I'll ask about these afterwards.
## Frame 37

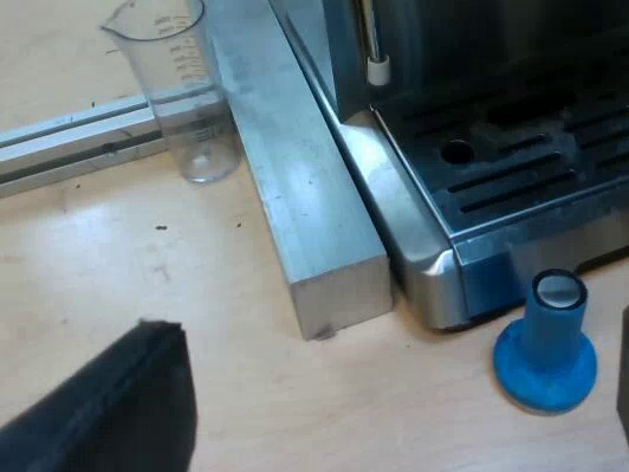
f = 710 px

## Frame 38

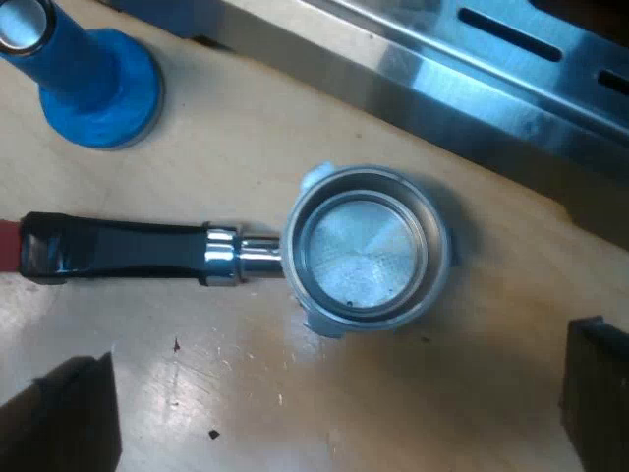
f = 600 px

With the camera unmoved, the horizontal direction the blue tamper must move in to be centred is right.
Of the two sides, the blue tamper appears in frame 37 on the right.
